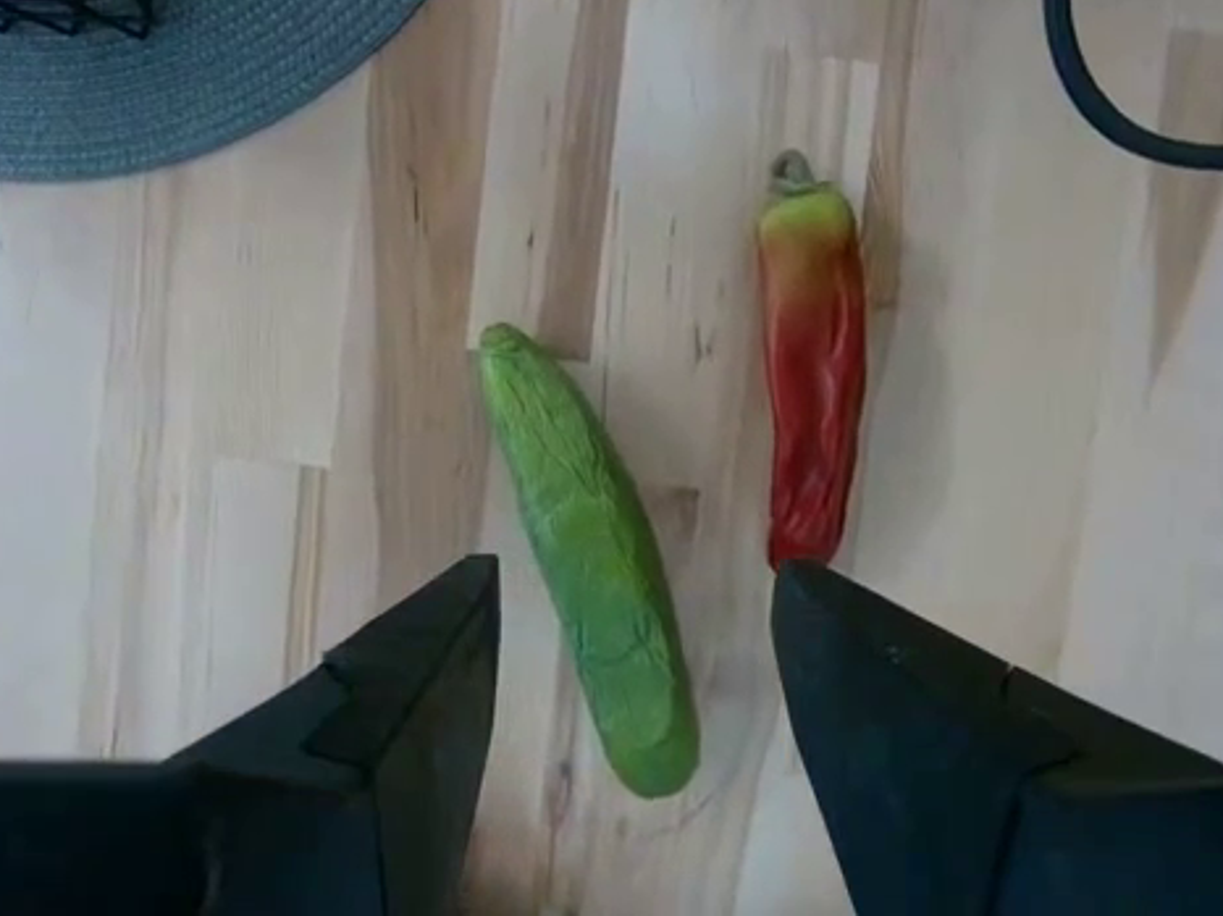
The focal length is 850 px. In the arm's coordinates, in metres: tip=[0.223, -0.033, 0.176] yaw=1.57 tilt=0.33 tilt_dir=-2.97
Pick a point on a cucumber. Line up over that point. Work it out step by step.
Cucumber: pixel (591, 562)
Where the gripper would land: (639, 497)
Gap right in the image: about -0.015 m
Gap up in the image: about -0.020 m
Image right, in the arm's axes = (cos(yaw), sin(yaw)) = (cos(1.57), sin(1.57)) = (0.001, 1.000)
Image up, in the arm's axes = (-sin(yaw), cos(yaw)) = (-1.000, 0.001)
Move = gap right * image right + gap up * image up = -0.015 * (0.001, 1.000) + (-0.020) * (-1.000, 0.001) = (0.020, -0.015) m
Target = tip + move = (0.223, -0.033) + (0.020, -0.015) = (0.243, -0.048) m
Length of the move = sqrt(0.020^2 + (-0.015)^2) = 0.025 m
Already lined up (within 0.02 m)? 0.025 >= 0.02, so no
